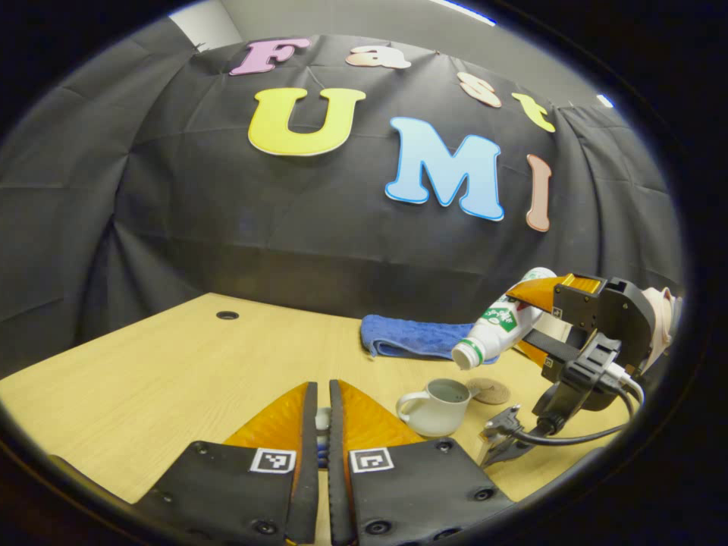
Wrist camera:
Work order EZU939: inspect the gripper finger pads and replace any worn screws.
[request] How far away from the viewer does the point at column 437, row 405 sit? I need it in inches.
[reply] 8.7 inches
[request] what's the real distance the point at column 437, row 405 to the tabletop at column 174, row 364
I need it in inches.
[reply] 14.9 inches
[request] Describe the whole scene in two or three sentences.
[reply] A gripper with orange fingers points toward a light wooden table holding a white cup, a round brown disc and a folded blue cloth. On the right, a second gripper holds a white and green bottle tilted near the cup. Behind the table hangs a black curtain decorated with colourful letters.
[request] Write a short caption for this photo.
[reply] A gripper holds a bottle tilted near a cup on a wooden table.
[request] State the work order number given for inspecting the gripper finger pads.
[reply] The work order number is EZU939.
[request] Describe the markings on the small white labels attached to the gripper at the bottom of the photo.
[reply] Black and white square marker patterns
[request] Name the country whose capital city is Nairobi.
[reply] Nairobi is the capital of Kenya.
[request] What's the camera's distance to the tabletop at column 174, row 364? I need it in inches.
[reply] 10.3 inches
